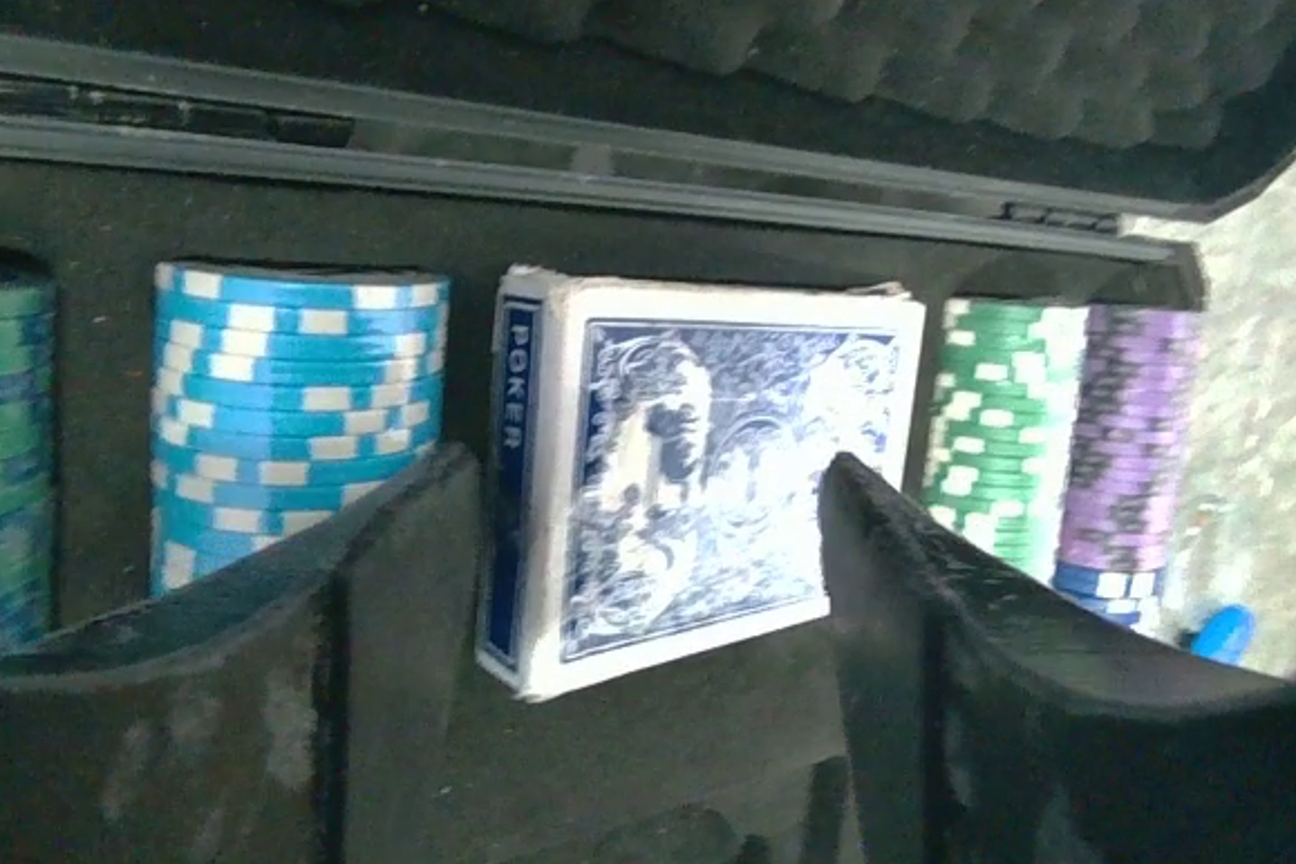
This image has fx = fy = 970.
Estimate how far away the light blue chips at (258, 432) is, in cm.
12.5
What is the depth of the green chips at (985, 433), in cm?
22.0
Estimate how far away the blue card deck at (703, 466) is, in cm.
17.8
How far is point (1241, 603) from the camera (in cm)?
43.5
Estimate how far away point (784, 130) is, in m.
0.182
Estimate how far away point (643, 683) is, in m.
0.184
